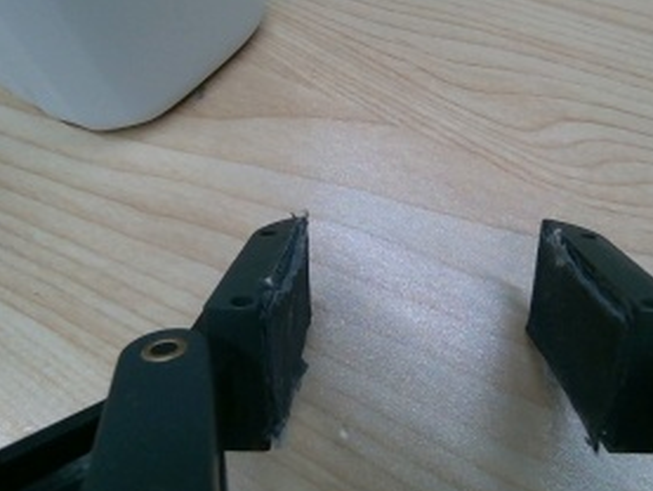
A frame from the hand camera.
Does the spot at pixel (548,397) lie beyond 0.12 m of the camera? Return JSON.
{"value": false}
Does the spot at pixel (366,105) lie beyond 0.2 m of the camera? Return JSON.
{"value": false}
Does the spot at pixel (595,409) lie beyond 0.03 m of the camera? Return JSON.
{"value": true}
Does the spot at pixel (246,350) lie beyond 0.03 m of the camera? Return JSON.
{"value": true}
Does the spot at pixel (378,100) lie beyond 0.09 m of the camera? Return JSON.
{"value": true}
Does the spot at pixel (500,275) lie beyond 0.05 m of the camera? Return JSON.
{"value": true}
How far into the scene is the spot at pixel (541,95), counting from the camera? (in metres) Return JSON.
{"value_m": 0.136}
